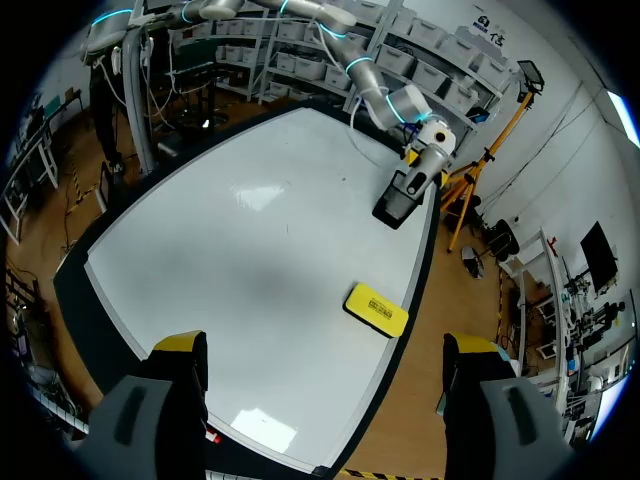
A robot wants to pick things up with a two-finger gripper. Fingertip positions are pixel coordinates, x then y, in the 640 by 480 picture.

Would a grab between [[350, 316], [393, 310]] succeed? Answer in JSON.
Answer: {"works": false, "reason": "too_narrow"}

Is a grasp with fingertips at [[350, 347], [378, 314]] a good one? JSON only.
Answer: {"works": false, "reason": "finger_hits_object"}

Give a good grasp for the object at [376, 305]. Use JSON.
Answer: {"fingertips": [[361, 334], [383, 294]]}

